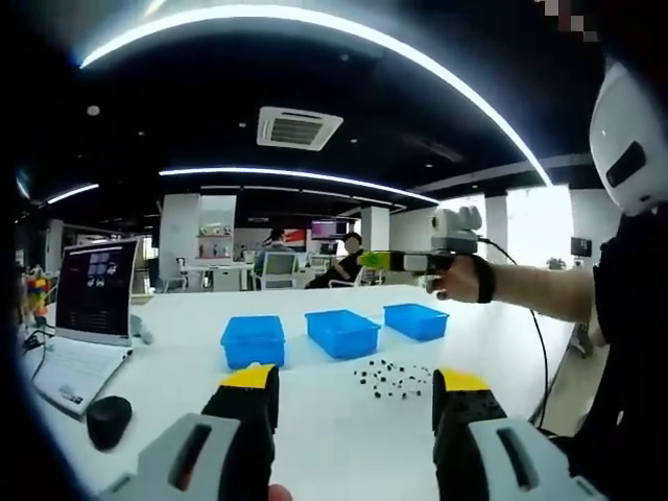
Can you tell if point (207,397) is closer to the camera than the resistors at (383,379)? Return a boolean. true
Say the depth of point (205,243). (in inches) 132.5in
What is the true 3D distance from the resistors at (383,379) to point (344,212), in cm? 522.4cm
